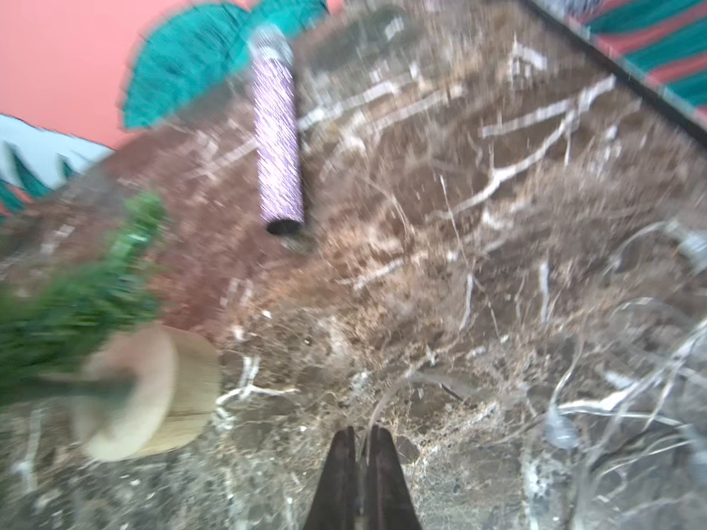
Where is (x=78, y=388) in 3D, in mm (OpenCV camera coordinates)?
(-182, 76, 199)

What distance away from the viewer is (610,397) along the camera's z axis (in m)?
0.18

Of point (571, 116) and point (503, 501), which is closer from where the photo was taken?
point (503, 501)

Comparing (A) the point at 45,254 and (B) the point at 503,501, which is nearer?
(B) the point at 503,501

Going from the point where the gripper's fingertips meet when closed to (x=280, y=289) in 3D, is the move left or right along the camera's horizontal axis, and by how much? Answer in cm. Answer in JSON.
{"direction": "left", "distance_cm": 7.0}

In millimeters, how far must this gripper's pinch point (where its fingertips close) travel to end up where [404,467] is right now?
134

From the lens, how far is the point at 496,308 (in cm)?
21.8

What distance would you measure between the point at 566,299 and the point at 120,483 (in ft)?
1.27

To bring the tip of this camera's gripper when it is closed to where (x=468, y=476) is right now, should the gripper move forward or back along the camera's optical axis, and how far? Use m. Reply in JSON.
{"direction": "forward", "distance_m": 0.094}

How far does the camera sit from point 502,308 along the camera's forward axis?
0.710ft

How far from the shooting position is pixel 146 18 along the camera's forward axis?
37.2 centimetres

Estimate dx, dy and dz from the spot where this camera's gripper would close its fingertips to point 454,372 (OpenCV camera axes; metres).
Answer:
(0.071, 0.020, 0.117)

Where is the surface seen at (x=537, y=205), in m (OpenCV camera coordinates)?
(0.147, -0.044, 0.235)

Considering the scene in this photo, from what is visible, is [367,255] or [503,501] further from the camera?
[367,255]

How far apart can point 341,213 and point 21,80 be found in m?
0.42

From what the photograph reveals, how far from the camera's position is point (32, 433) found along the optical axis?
0.30 m

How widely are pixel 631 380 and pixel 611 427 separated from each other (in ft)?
0.10

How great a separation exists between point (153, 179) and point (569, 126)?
1.507 ft

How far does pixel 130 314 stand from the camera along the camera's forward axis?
168mm

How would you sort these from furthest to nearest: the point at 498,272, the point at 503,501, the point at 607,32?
the point at 607,32, the point at 498,272, the point at 503,501

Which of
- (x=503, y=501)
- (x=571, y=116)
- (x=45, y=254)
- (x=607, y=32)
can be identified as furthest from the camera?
(x=45, y=254)

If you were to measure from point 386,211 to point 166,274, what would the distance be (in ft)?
0.80

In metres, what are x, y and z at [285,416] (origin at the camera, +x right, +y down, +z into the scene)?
(-0.054, 0.113, 0.235)

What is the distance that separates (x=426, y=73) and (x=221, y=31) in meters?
0.29

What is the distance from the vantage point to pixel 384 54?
0.34 meters

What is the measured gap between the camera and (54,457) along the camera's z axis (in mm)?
285

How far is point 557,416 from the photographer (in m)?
0.18
